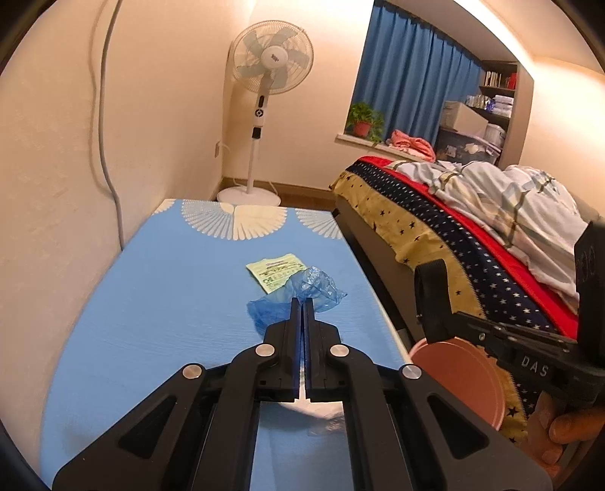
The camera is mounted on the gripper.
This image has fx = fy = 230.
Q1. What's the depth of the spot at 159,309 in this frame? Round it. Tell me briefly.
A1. I'd estimate 0.27m.

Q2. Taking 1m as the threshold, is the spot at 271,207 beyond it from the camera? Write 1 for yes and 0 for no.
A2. 0

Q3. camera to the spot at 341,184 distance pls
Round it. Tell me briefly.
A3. I'd say 1.19m.

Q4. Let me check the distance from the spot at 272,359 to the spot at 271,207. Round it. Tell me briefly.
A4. Roughly 0.54m in a straight line.

